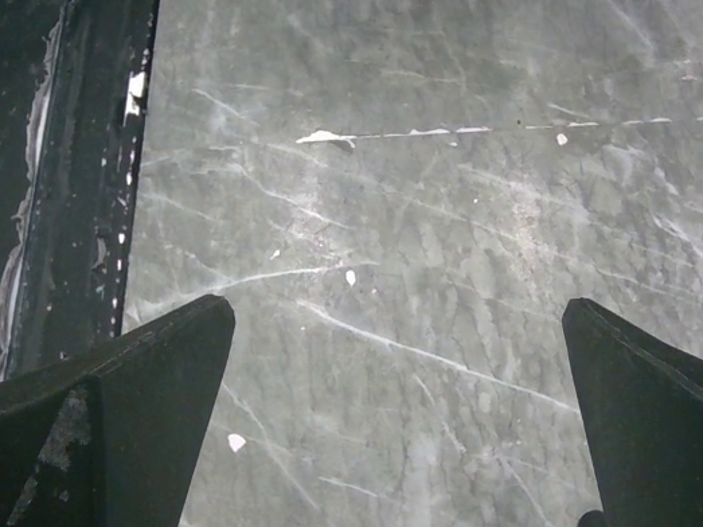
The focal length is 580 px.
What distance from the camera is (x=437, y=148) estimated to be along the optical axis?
33.3 centimetres

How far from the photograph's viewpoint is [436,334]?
31.1cm

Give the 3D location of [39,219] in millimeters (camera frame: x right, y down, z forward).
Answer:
(-188, -27, 375)

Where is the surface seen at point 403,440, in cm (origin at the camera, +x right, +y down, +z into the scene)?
(2.8, 9.1, 30.3)

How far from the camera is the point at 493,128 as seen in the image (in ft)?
1.078

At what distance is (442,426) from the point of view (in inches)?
11.83

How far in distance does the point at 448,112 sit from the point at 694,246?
15.5 centimetres

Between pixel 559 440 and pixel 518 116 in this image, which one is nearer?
pixel 559 440

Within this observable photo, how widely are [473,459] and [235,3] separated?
0.316 meters

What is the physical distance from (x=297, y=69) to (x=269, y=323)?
0.158 metres

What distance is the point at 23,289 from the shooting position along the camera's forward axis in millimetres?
366

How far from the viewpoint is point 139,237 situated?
0.361m

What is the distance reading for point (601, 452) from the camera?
4.64 inches

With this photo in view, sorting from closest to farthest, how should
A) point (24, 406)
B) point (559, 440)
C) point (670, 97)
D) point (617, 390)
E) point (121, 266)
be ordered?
point (24, 406) < point (617, 390) < point (559, 440) < point (670, 97) < point (121, 266)

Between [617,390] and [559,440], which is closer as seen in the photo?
[617,390]

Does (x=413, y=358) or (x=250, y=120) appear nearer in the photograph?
(x=413, y=358)

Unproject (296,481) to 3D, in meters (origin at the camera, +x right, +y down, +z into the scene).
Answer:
(-0.027, 0.113, 0.311)

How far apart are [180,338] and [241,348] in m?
0.211

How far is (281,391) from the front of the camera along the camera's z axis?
32.3 centimetres

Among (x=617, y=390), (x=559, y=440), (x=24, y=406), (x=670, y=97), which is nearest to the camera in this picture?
(x=24, y=406)

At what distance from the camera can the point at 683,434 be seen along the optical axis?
80 mm

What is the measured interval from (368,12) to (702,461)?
34.4 centimetres
